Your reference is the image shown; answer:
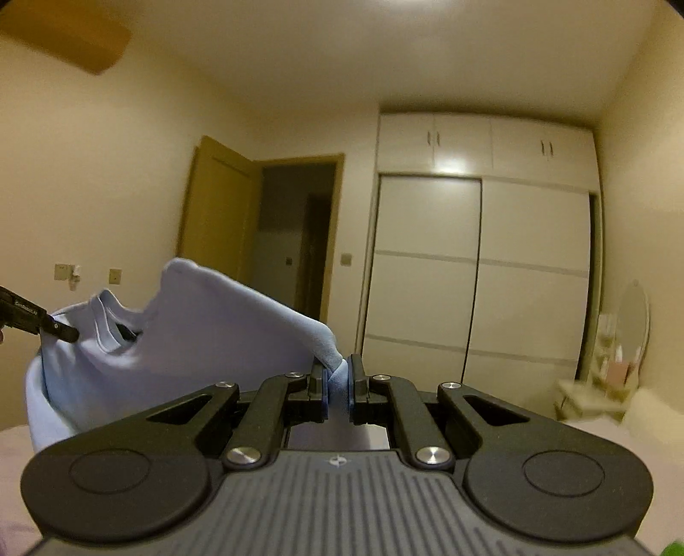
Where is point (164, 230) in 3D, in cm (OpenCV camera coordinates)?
(-130.0, -44.5, 201.4)

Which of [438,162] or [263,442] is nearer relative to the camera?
[263,442]

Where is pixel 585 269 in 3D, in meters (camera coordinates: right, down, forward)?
(1.829, -0.177, 1.920)

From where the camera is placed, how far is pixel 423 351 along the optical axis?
7.430 feet

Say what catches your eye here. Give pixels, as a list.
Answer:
- oval mirror (632, 321)

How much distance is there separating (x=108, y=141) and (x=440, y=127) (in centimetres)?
258.4

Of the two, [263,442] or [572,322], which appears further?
[572,322]

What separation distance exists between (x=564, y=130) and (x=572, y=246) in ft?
3.598

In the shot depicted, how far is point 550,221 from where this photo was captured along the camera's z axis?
2043 millimetres

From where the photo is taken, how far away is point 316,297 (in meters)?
3.031

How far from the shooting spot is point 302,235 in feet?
10.060

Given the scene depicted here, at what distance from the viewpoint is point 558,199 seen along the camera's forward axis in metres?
2.034

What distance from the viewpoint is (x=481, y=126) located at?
2.305 meters

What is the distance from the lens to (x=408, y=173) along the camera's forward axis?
247.2cm

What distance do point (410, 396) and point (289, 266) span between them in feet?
10.047

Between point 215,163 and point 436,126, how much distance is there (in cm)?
192.0

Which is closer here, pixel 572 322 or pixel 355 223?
pixel 572 322

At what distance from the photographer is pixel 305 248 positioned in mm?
3074
